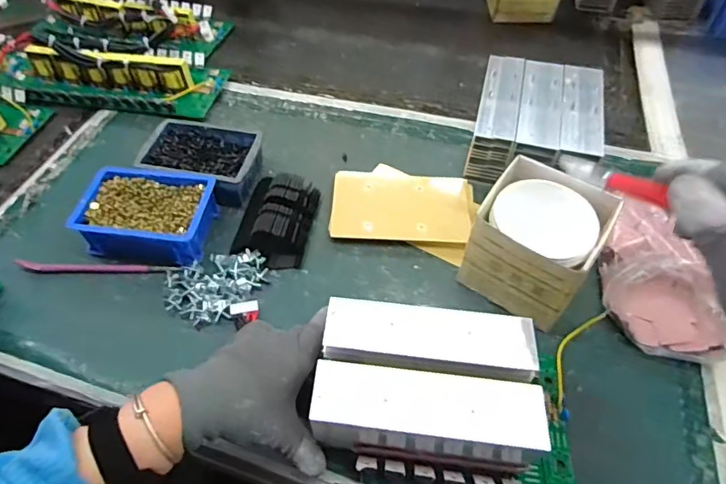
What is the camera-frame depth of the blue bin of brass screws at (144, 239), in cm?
57.5
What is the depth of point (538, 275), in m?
0.445
